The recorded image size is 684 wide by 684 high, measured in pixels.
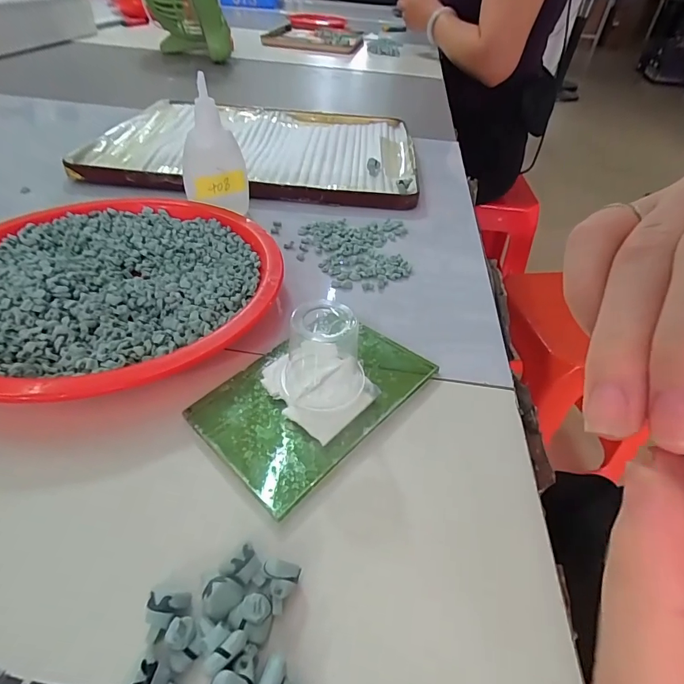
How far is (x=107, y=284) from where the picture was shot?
23.2 cm

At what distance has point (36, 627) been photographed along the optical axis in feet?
0.402

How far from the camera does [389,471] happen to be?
168 millimetres

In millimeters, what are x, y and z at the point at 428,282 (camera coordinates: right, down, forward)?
(56, -39, 272)

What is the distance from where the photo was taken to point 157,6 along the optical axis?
70.7 cm

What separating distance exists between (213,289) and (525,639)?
19.7cm

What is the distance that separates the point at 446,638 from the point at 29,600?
128mm

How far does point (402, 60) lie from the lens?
93.3 cm

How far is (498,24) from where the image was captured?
79.3 centimetres

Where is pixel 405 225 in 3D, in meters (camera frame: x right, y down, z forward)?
(0.049, -0.091, 0.327)

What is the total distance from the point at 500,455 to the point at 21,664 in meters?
0.172

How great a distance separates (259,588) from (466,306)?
19.0cm

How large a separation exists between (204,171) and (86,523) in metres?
0.237

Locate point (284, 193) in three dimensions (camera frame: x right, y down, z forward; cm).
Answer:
(-4.7, -12.3, 34.4)

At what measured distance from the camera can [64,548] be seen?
0.140 meters

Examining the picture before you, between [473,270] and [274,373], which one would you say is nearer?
[274,373]

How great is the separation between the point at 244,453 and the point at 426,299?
14.9 centimetres

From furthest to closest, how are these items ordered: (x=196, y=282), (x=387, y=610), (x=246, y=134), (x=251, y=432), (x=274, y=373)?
(x=246, y=134)
(x=196, y=282)
(x=274, y=373)
(x=251, y=432)
(x=387, y=610)

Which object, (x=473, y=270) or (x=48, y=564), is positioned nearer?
(x=48, y=564)

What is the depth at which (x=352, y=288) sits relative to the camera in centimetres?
26.1

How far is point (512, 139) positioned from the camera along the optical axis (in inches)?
40.08

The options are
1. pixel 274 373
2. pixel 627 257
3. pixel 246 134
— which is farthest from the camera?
pixel 246 134

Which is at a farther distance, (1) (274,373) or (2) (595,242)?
(1) (274,373)
